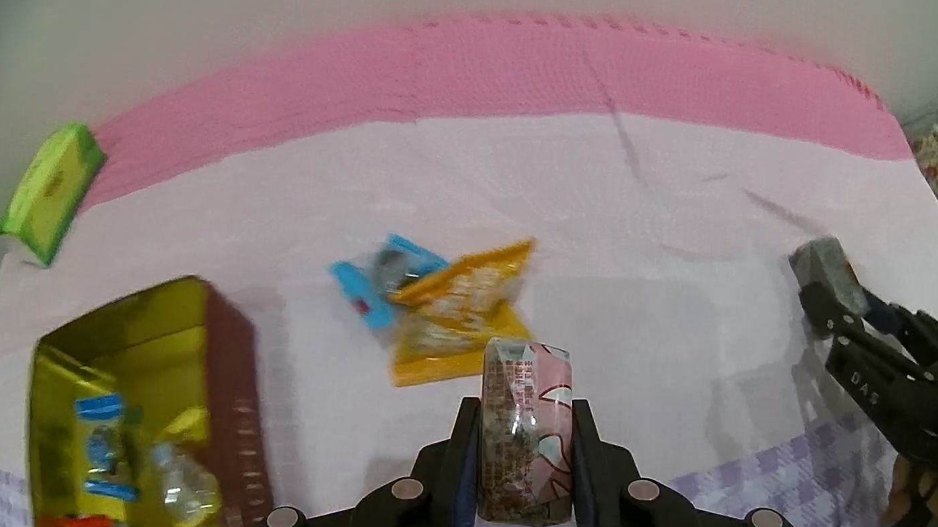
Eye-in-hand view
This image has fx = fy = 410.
### Facing the camera, which way do I nudge the blue packet at pixel (377, 277) so it gets nearer the pink snack packet at pixel (526, 431), my right or left?
(A) left
(B) right
A

### Would moving the gripper rightward in the image take it from the blue packet at pixel (377, 277) toward the pink snack packet at pixel (526, 431)?
(A) yes
(B) no
A

### Suppose a leash fixed at the camera lets a toy go as far as the pink snack packet at pixel (526, 431) at most. Could the toy get to the yellow packet at pixel (457, 318)?
(A) yes
(B) no
B

### In a 1x2 grid whose cells are indexed by decreasing x, which cell contains the cloth at pixel (655, 265), column 1 or column 0?
(A) column 1
(B) column 0
B

### For an observer way out past the yellow packet at pixel (457, 318) and the pink snack packet at pixel (526, 431), facing the camera, which would be the foreground object, the pink snack packet at pixel (526, 431) or the yellow packet at pixel (457, 318)?
(A) the yellow packet
(B) the pink snack packet
A

